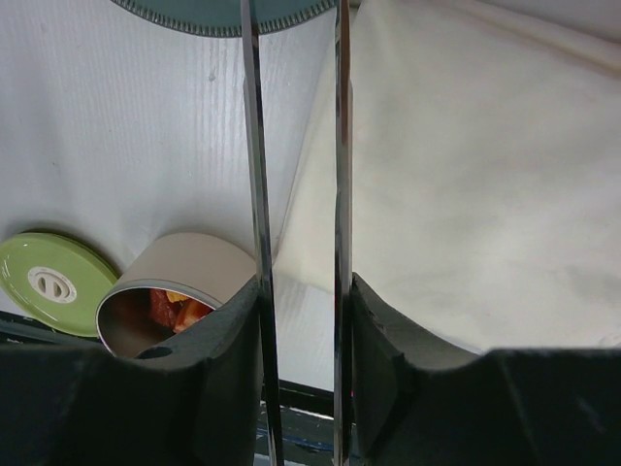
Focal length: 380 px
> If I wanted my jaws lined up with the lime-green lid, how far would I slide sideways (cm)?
21.7cm to the left
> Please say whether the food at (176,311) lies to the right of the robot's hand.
no
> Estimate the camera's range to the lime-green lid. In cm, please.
31.9cm
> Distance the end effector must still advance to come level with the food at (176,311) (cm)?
6.2cm
